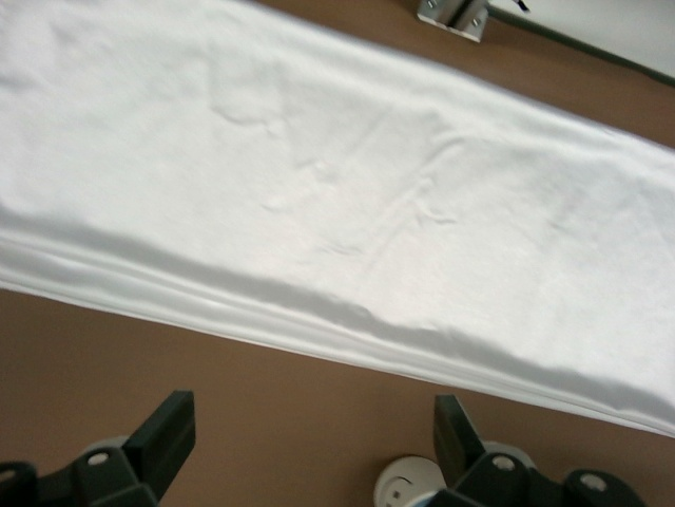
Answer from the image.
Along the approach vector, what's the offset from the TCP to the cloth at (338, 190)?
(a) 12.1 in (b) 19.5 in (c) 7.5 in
a
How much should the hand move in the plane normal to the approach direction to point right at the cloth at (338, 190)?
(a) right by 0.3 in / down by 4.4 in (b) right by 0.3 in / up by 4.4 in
b
